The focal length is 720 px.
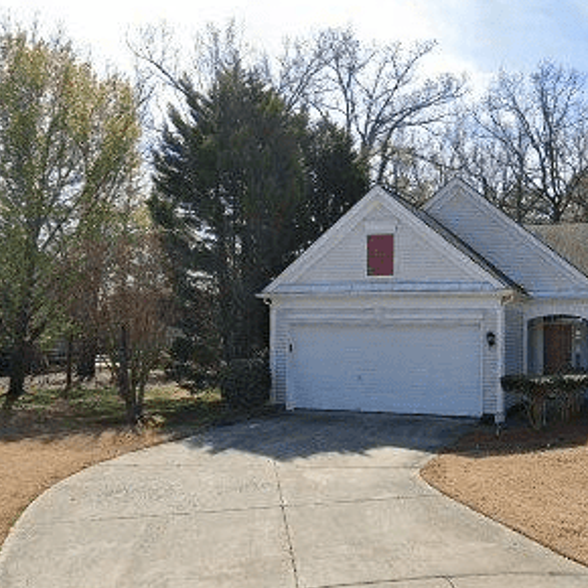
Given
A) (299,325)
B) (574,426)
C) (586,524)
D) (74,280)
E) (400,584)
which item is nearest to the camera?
(400,584)

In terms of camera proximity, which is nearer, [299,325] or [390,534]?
[390,534]

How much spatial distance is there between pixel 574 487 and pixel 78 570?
242 inches

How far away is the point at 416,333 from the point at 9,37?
14869 millimetres

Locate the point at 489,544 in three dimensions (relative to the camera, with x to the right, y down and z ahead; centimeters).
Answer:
(194, 249, 678)

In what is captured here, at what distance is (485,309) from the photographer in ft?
52.1

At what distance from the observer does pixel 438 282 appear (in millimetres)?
16361

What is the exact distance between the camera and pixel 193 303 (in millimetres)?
22987

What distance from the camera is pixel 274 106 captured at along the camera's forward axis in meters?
22.3

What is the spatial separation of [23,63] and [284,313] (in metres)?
10.7

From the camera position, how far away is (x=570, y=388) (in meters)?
15.6

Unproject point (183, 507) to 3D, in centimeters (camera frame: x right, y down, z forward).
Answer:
(-127, 256, 879)

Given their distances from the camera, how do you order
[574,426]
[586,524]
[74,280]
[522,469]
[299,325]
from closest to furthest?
[586,524] < [522,469] < [574,426] < [299,325] < [74,280]

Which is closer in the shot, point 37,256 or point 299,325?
point 299,325

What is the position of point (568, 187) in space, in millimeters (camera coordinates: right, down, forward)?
(15282, -5952, 38156)

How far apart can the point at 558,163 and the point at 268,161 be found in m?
23.0

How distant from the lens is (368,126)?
34814mm

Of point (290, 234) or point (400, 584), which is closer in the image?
point (400, 584)

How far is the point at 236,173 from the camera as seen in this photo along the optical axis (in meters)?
22.1

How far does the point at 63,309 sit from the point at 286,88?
14.6m

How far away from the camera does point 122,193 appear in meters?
23.9

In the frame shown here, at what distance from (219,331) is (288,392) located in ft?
14.8

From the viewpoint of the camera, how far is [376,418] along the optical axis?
52.6 feet
